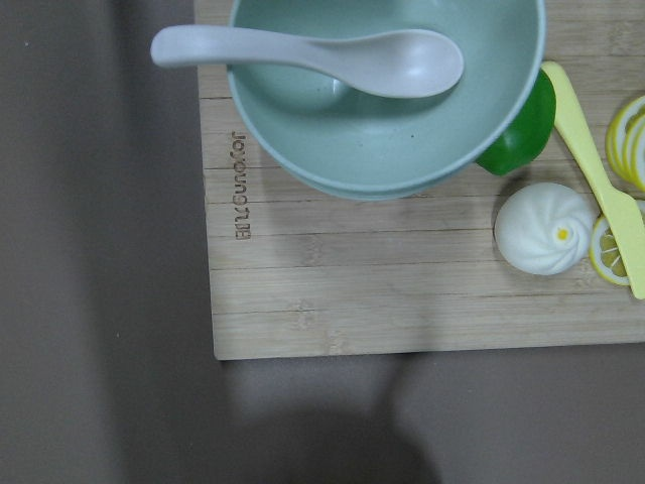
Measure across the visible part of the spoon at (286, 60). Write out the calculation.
Physical size ~ 15.0 cm
Edge pixels: (152, 58), (462, 64)
Size in the image = sqrt((462 - 152)**2 + (64 - 58)**2) = 310 px
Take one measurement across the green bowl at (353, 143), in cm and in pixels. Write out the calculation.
Physical size ~ 12.2 cm
Edge pixels: (234, 99), (525, 99)
Size in the image = 525 - 234 = 291 px
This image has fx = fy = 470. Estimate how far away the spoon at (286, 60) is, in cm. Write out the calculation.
Distance = focal length * physical size / size in the image = 470 * 15.0 / 310 = 22.7 cm
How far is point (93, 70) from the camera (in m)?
0.31
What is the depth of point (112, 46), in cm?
30.6
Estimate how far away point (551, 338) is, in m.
0.33
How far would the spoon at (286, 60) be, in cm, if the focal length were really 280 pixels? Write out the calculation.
Distance = focal length * physical size / size in the image = 280 * 15.0 / 310 = 13.5 cm
